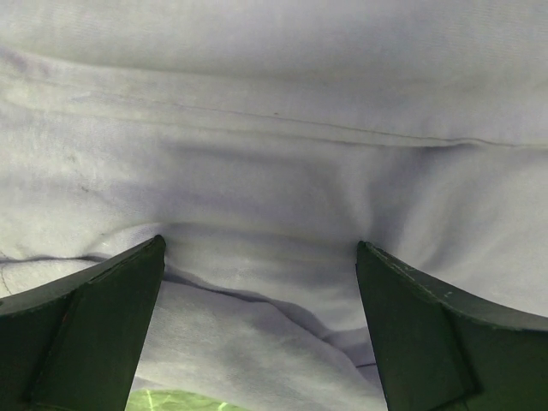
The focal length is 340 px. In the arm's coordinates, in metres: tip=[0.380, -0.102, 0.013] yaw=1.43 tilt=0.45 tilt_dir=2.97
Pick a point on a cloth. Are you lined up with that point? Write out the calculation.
Cloth: pixel (272, 134)
Where the gripper would land: (259, 244)
Offset right in the picture: about 0.006 m
Offset up in the picture: about 0.050 m
Picture right, in the arm's axes = (cos(yaw), sin(yaw)) = (cos(1.43), sin(1.43)) = (0.140, 0.990)
Picture up, in the arm's axes = (-sin(yaw), cos(yaw)) = (-0.990, 0.140)
Move = offset right * picture right + offset up * picture up = 0.006 * (0.140, 0.990) + 0.050 * (-0.990, 0.140) = (-0.049, 0.013) m
Target = tip + move = (0.380, -0.102) + (-0.049, 0.013) = (0.331, -0.089) m
Length of the move = sqrt((-0.049)^2 + 0.013^2) = 0.051 m
Lined up (within 0.02 m)? 0.051 >= 0.02, so no
